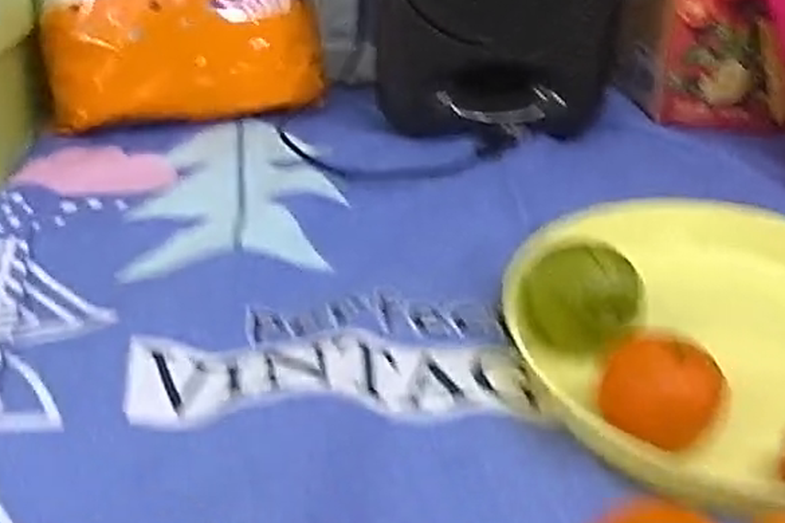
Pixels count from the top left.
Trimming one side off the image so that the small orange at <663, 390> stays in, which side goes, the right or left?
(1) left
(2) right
1
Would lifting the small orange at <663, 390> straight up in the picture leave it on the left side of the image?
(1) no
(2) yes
1
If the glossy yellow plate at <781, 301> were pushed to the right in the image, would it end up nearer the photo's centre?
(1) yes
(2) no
2
